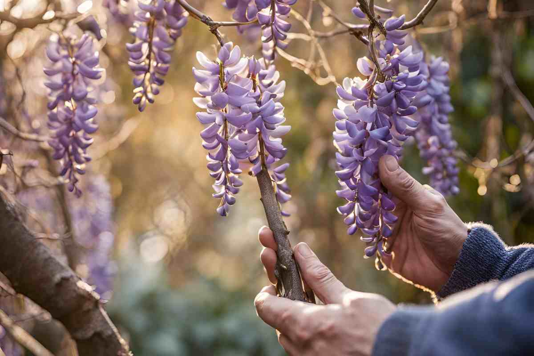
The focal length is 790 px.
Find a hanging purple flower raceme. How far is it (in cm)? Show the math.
Position in the image: (376, 133)
Opposite edges: (365, 255), (393, 18)
Span in the image = sqrt((393 - 365)^2 + (255 - 18)^2) = 239 px
Actual span: about 22.0 cm
Depth = focal length * actual span / span in the image = 790 * 22.0 / 239 = 72.7 cm
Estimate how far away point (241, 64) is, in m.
0.69
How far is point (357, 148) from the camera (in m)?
0.73
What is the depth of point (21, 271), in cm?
78.3
